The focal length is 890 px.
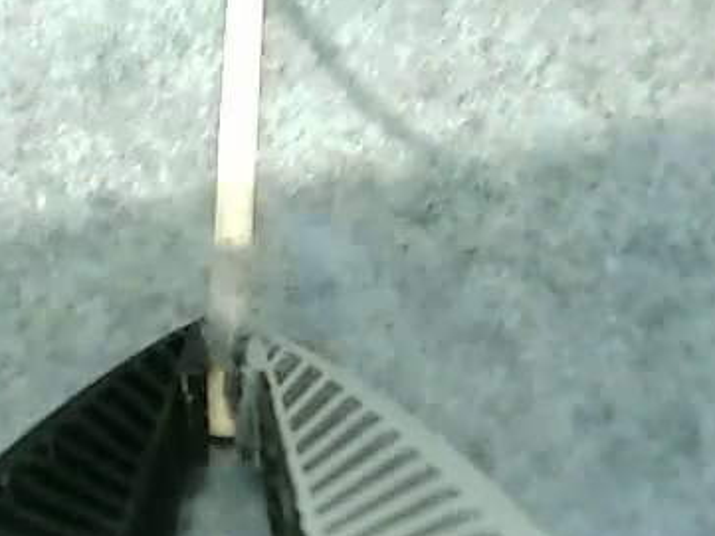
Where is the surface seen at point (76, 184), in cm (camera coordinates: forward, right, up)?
(12.2, -3.9, 1.2)

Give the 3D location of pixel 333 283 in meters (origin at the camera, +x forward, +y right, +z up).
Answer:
(0.125, -0.003, -0.002)

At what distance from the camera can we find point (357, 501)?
95 millimetres

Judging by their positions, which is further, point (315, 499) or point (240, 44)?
point (240, 44)

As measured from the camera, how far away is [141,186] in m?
0.123

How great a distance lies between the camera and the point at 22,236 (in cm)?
12.0

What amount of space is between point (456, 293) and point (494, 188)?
0.016 m

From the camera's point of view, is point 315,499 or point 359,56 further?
point 359,56

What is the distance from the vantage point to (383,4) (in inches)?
5.17

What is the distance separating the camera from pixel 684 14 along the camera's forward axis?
0.136m

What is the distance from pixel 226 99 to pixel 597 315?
60mm

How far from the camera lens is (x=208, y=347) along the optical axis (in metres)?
0.121

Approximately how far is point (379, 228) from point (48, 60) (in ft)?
0.175

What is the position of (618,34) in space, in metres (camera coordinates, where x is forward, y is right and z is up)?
(0.135, 0.038, 0.034)

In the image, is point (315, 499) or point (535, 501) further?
point (535, 501)

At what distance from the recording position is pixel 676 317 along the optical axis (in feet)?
0.426

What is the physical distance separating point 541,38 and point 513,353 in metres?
0.046

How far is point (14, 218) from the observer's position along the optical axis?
0.120 m

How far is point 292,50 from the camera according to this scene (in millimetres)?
129

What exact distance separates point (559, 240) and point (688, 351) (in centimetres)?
2.3

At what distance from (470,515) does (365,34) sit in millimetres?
71
